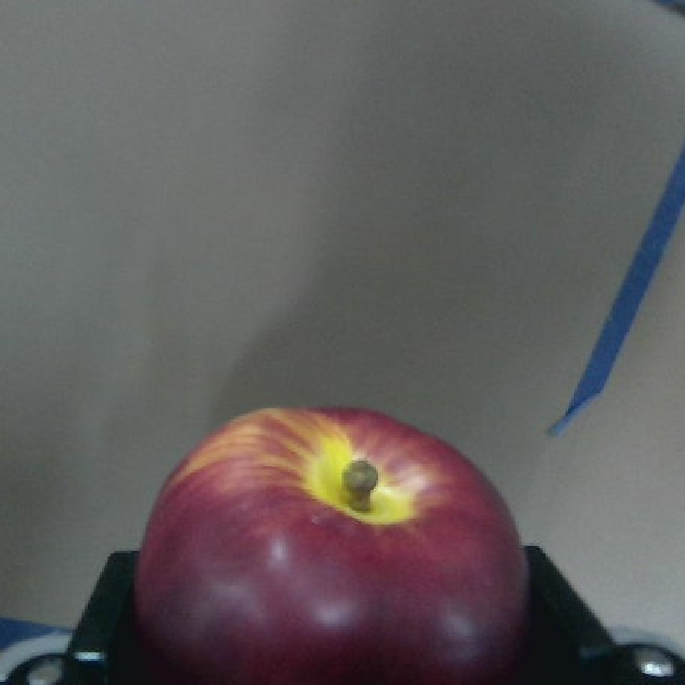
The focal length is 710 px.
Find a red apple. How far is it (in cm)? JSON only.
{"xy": [326, 547], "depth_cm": 11.9}
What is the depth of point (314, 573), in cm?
11.5
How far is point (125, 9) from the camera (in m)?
0.178
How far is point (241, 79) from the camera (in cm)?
18.7
